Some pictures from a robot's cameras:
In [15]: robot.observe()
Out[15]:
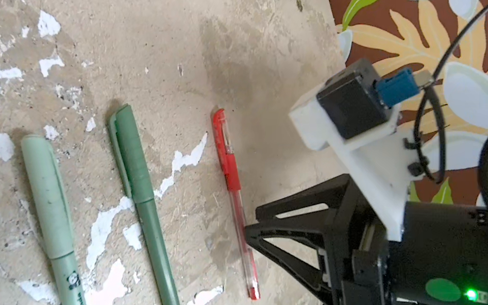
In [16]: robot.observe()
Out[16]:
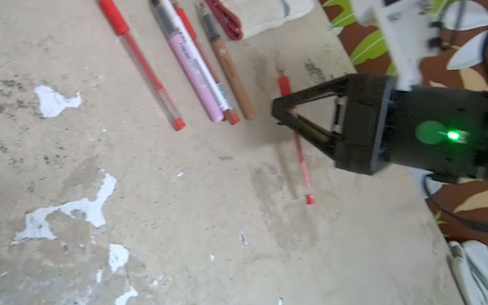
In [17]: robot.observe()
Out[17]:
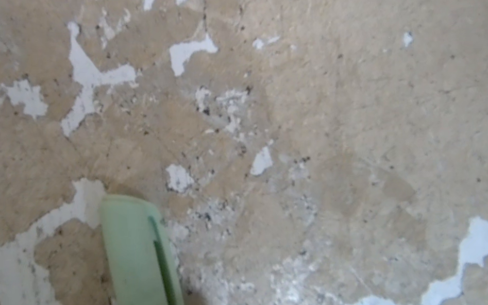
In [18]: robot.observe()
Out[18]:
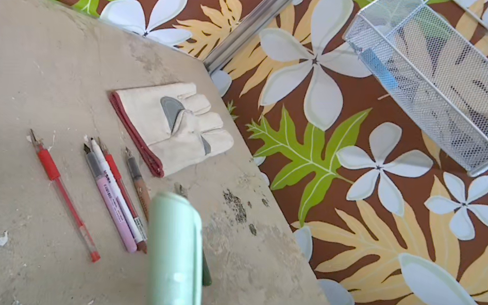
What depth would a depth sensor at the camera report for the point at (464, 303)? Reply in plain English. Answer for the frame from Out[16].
Looking through the camera, the point at (464, 303) is about 56.5 cm away.
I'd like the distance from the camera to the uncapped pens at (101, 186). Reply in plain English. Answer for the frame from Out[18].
Seen from the camera, the uncapped pens at (101, 186) lie at a depth of 34.5 cm.
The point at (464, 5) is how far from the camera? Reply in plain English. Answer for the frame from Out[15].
The distance between the lens and the point at (464, 5) is 61.0 cm.
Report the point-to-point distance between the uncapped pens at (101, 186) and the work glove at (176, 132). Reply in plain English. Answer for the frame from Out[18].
Taking depth into account, the uncapped pens at (101, 186) and the work glove at (176, 132) are 18.4 cm apart.
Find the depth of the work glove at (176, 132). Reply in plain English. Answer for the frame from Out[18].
Judging by eye, the work glove at (176, 132) is 51.1 cm from the camera.
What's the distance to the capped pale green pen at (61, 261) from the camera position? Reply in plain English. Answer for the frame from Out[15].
In camera coordinates, the capped pale green pen at (61, 261) has a depth of 15.4 cm.
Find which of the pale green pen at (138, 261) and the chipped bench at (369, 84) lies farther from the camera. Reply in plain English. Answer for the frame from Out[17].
Of the pair the pale green pen at (138, 261) and the chipped bench at (369, 84), the one farther out is the chipped bench.
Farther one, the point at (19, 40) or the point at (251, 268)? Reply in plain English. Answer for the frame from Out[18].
Of the point at (19, 40) and the point at (251, 268), the more distant from the viewpoint is the point at (251, 268).
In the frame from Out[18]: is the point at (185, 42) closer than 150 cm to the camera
Yep.
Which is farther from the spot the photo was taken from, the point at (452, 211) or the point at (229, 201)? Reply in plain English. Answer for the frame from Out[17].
Checking the point at (452, 211) against the point at (229, 201), the farther from the camera turns out to be the point at (452, 211).
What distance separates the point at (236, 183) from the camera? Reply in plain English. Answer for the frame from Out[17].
In camera coordinates, the point at (236, 183) has a depth of 10.8 cm.
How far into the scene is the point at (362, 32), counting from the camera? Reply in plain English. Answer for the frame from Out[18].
From where the picture was taken, the point at (362, 32) is about 57.8 cm away.
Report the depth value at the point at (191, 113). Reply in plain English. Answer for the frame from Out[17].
The range from the camera to the point at (191, 113) is 10.6 cm.
